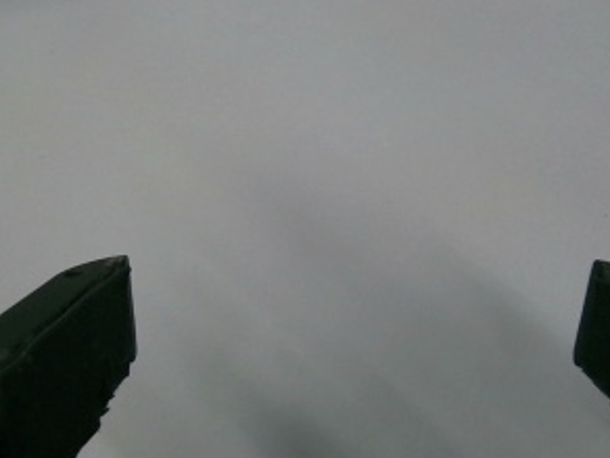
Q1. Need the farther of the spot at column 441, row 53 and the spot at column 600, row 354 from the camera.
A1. The spot at column 441, row 53.

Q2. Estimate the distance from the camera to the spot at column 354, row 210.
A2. 0.172 meters.

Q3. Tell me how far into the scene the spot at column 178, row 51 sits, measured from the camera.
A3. 0.231 meters.

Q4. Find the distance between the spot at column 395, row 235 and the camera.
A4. 0.165 meters.

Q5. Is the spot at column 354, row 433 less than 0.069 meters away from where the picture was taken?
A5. No.

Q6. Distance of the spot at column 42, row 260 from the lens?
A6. 0.162 meters.

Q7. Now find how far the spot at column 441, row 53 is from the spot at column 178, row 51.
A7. 0.132 meters.

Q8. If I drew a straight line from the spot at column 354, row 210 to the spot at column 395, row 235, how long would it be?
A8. 0.019 meters.

